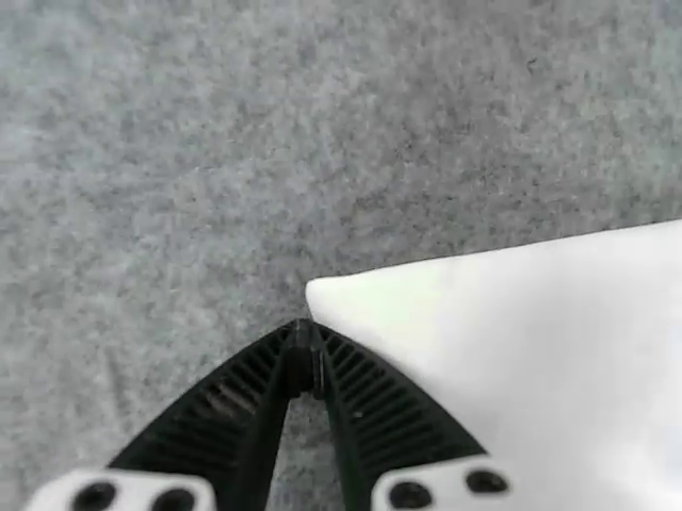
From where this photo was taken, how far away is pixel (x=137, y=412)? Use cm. Approximately 12.0 cm.
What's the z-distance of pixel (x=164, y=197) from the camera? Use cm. Approximately 12.0 cm.
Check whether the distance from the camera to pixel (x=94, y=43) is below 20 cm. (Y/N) Y.
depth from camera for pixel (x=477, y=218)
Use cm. Approximately 13.0 cm.
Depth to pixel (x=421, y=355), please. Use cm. Approximately 12.1 cm.
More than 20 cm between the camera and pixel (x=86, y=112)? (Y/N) N.
